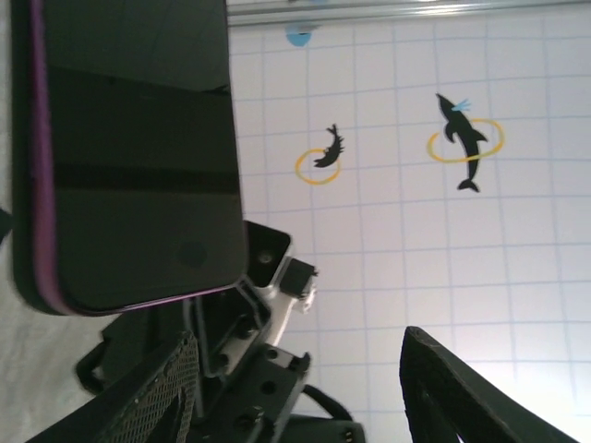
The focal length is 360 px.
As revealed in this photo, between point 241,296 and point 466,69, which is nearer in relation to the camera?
point 241,296

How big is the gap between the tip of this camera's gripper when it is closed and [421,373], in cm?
3.1

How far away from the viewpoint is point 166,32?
0.382ft

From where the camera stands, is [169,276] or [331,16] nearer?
[169,276]

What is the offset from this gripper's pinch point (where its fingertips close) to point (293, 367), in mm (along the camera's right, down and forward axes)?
(-2, 40, 86)

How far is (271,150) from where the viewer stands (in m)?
0.666

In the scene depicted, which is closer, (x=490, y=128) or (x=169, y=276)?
(x=169, y=276)

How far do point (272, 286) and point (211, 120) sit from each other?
11.9 centimetres

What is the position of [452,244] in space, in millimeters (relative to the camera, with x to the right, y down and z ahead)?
(278, 36, 633)

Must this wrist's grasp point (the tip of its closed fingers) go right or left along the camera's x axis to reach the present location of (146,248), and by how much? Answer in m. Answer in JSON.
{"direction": "left", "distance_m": 0.043}

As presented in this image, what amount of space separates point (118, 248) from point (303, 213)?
56.2cm

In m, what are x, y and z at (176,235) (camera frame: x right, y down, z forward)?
(-0.036, 0.004, 0.110)

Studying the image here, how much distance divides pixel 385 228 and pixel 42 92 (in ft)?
1.973

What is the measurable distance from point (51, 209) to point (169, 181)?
0.034 metres

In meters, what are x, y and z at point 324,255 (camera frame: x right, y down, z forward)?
(0.053, 0.057, 0.644)

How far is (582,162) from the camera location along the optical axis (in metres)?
0.631

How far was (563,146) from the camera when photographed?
63.5 cm

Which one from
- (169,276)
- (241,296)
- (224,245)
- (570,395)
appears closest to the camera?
(169,276)

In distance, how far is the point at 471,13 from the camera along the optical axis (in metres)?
0.655

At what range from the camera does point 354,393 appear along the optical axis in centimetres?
62.0

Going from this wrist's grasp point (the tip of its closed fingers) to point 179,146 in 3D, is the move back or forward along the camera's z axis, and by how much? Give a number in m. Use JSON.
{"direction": "forward", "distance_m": 0.020}

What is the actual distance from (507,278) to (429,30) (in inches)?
18.51

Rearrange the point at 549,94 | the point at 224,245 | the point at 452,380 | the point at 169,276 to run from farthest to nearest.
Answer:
the point at 549,94, the point at 224,245, the point at 169,276, the point at 452,380

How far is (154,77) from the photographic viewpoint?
4.34 inches

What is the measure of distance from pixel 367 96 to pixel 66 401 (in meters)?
0.639

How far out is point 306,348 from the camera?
632 mm

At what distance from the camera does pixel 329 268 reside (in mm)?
641
